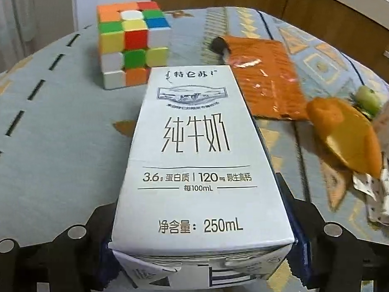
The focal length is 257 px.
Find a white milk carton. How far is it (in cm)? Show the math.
Location: (198, 157)
Endpoints: (123, 180), (275, 175)
Apparent size = sqrt((275 - 123)^2 + (180 - 175)^2) = 152 px
Real size ≈ 5.7 cm
Depth = focal length * real size / apparent size = 257 * 5.7 / 152 = 9.6 cm
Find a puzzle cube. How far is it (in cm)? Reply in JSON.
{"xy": [133, 41], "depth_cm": 18.2}
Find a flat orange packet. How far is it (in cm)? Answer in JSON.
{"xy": [264, 78], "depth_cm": 22.9}
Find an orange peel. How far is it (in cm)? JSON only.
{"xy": [344, 132], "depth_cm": 18.2}
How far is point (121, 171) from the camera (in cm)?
15.9
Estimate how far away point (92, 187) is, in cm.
14.6
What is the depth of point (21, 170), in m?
0.139
